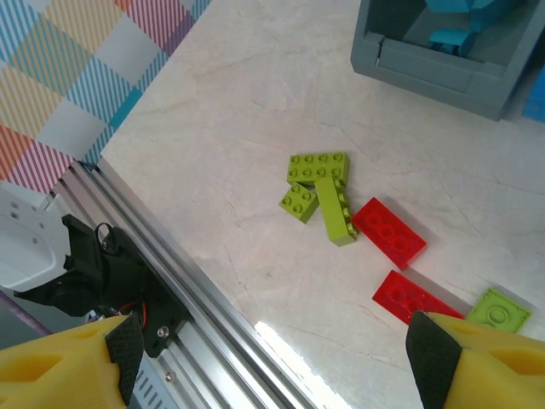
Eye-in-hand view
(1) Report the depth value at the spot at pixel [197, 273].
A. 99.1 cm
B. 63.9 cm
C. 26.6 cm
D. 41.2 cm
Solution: D
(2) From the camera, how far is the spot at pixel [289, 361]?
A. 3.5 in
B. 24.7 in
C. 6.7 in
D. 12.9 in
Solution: D
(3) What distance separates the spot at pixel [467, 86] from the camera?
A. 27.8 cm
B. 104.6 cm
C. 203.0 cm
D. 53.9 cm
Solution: A
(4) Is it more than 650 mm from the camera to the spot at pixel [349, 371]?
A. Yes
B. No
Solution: B
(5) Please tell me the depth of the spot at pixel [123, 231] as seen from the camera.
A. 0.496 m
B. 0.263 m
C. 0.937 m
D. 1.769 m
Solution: A
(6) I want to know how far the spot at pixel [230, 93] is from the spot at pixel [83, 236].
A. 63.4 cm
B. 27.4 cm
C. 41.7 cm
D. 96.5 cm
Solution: B
